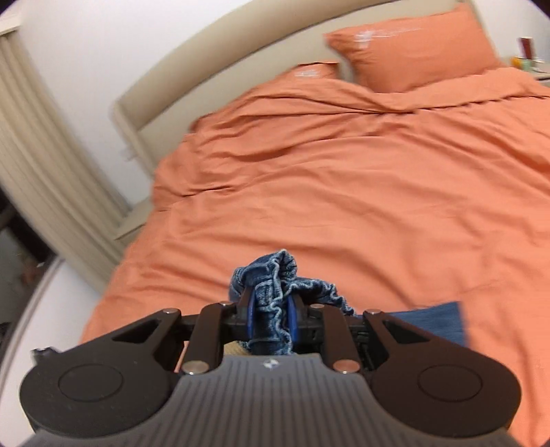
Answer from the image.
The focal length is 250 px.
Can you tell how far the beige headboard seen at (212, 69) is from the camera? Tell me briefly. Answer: Estimated at 974 mm.
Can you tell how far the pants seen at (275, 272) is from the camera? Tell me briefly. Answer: Estimated at 130 mm.
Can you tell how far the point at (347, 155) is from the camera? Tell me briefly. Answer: Estimated at 591 mm.
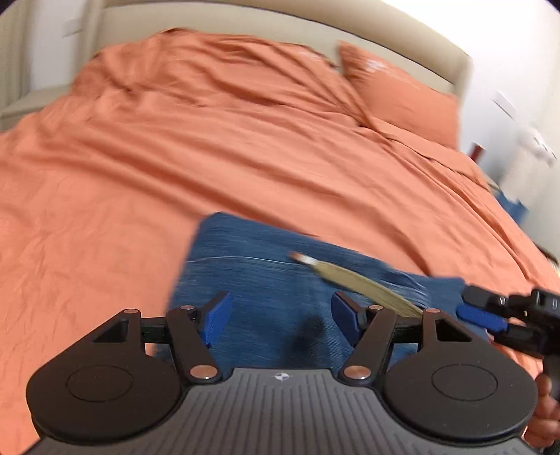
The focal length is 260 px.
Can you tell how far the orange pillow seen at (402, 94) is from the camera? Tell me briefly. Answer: Estimated at 850 mm.
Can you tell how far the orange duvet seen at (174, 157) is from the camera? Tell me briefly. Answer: Estimated at 366 mm.
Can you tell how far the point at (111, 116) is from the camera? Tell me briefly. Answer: Estimated at 430 mm.
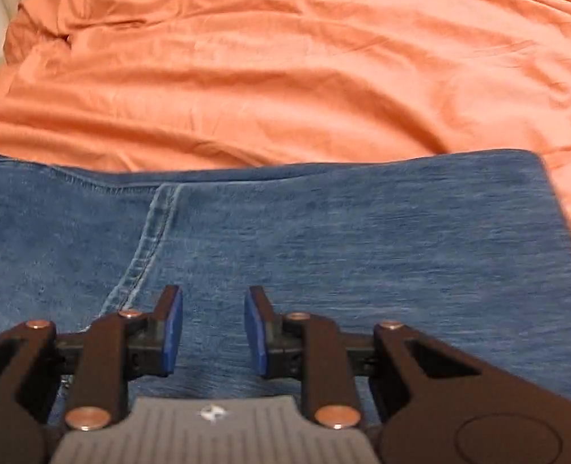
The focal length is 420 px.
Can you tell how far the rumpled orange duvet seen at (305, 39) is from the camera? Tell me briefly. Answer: Estimated at 468 mm.
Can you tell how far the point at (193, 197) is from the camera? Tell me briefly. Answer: Estimated at 312 mm.
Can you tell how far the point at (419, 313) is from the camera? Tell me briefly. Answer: Estimated at 213 mm.
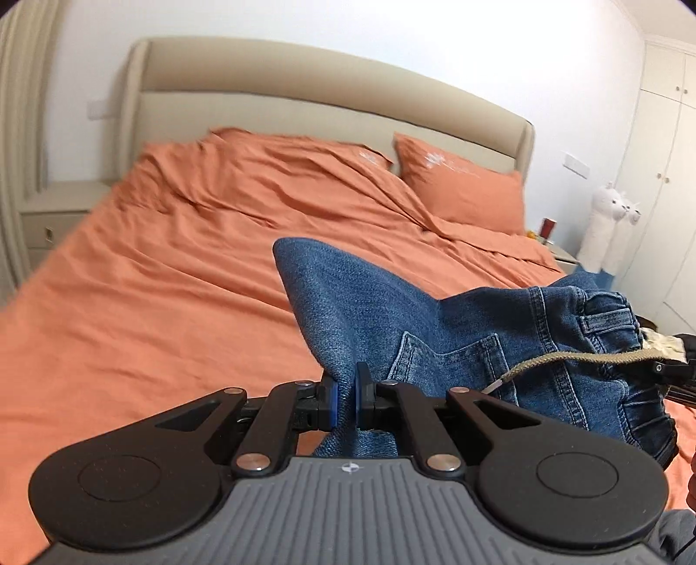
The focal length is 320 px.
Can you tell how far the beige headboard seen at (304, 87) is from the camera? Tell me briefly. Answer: Estimated at 1063 mm.
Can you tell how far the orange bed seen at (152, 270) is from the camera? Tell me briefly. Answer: Estimated at 516 mm.
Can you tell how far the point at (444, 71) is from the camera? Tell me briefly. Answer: Estimated at 1175 mm.
